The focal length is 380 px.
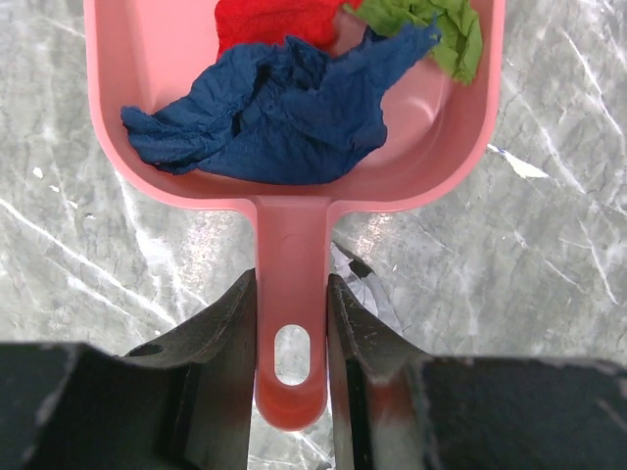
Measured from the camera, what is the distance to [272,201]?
0.133m

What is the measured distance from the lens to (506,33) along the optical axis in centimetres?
16.6

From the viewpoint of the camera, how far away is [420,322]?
202mm

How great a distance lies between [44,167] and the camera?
176mm

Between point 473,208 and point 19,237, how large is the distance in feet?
0.728

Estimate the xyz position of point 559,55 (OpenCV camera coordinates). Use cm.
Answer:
(11.0, -8.1, 16.8)

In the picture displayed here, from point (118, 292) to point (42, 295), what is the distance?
0.039m

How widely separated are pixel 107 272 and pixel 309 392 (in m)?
0.120

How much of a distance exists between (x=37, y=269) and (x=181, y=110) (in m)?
0.121

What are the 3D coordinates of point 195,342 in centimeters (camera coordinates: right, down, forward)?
(-2.5, 2.2, 8.1)

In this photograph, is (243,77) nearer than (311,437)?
Yes

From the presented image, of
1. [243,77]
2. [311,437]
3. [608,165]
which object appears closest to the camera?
[243,77]

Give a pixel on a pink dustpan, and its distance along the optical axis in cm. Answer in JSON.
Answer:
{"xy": [118, 98], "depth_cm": 13.7}

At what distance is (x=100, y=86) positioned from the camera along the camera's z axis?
12.9cm

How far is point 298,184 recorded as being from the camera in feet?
0.493

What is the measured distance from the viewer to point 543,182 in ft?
0.602

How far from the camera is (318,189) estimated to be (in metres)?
0.152

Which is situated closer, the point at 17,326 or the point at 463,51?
the point at 463,51
